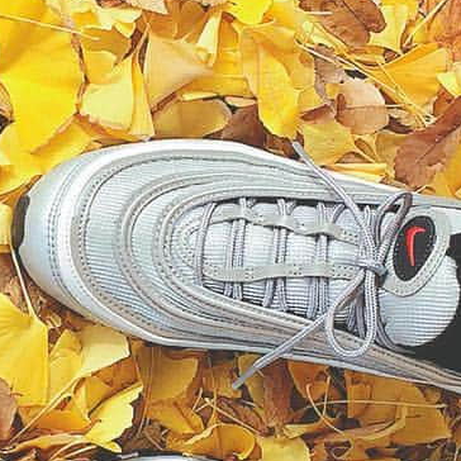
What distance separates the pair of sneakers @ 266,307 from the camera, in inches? 35.6 inches
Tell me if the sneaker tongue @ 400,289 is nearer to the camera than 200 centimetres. Yes
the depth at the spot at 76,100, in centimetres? 91.9 centimetres
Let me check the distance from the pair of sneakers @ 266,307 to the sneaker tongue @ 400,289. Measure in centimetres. 6.4 centimetres
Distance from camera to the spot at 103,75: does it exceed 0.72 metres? Yes
